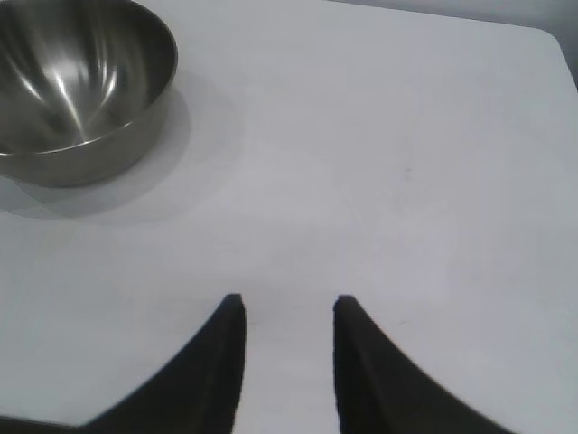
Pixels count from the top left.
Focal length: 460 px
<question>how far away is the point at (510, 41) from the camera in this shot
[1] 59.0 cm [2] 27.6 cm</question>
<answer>1</answer>
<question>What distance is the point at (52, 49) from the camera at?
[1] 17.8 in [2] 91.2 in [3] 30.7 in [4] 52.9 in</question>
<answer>1</answer>
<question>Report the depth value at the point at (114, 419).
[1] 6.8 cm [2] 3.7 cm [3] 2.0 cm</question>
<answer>1</answer>
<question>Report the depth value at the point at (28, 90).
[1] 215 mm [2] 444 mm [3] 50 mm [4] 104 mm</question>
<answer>2</answer>
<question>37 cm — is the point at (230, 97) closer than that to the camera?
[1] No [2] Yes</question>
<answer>1</answer>
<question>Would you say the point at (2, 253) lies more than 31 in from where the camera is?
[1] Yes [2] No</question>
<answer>2</answer>
